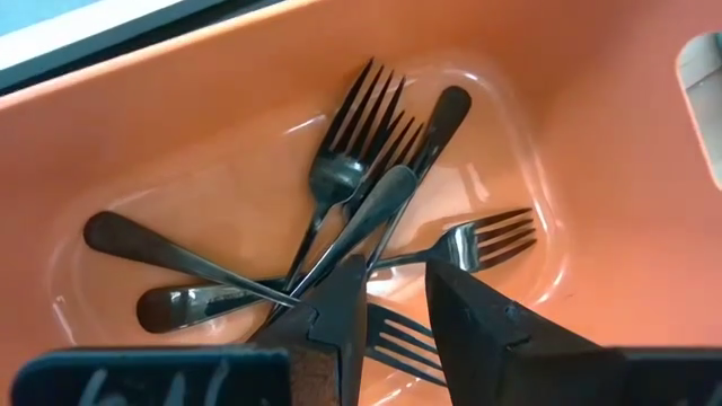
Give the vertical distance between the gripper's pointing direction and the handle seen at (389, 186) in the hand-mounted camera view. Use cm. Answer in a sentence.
Shift 0.3cm up to line up.
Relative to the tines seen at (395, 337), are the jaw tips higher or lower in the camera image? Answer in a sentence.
The jaw tips are higher in the camera image.
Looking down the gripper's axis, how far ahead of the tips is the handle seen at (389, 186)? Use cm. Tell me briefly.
Around 7.6cm forward.
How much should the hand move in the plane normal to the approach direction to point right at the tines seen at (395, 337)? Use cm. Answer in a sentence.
It's 0.5cm right and 6.4cm down.
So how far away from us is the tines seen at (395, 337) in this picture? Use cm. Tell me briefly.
Roughly 17.6cm from the viewpoint.
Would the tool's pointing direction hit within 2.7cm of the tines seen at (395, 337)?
no
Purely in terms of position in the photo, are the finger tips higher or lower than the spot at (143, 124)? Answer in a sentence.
The finger tips are lower in the photo.
